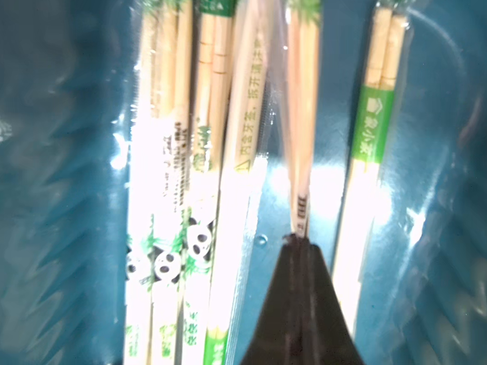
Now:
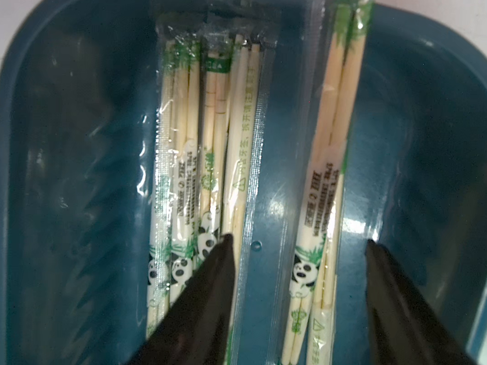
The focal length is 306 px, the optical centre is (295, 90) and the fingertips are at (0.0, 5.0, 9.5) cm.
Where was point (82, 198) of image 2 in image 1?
[42, 170]
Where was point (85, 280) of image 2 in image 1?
[52, 268]
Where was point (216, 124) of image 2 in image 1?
[213, 88]
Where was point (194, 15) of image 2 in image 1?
out of view
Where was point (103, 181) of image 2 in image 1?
[69, 152]
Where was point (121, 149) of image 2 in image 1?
[88, 112]
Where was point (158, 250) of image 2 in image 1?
[138, 241]
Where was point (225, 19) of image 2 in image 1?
out of view
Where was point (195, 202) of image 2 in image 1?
[184, 187]
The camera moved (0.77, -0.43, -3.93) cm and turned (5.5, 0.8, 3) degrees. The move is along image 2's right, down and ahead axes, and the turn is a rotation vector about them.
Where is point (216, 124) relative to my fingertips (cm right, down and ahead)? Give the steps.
In image 1: (213, 88)
Lens distortion: small
Corrected for the turn = (213, 88) rotated by (-5.5, -0.8, -3) degrees = (209, 122)
Shift in x = 209 - 216 = -7 px, too small to triangulate
Estimated depth ≈ 14.5 cm
Right of the camera = (x - centre x) * depth / focal length = (216 - 295) * 14.5 / 306 = -3.7 cm
Down from the camera = (y - centre y) * depth / focal length = (124 - 90) * 14.5 / 306 = 1.6 cm
Offset = (right, down, depth) - fingertips = (-3.7, 1.6, 14.5) - (0.0, 5.0, 9.5) = (-3.7, -3.4, 5.0) cm
If I closed now, would that point be between the fingertips? no
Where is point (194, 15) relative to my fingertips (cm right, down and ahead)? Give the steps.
In image 1: out of view, so can't triangulate
Estimated depth ≈ 13.1 cm
Right of the camera ≈ -4.3 cm
Down from the camera ≈ -3.0 cm
Offset = (right, down, depth) - fingertips = (-4.3, -3.0, 13.1) - (0.0, 5.0, 9.5) = (-4.3, -8.0, 3.6) cm
If I closed now, would that point be between the fingertips? no
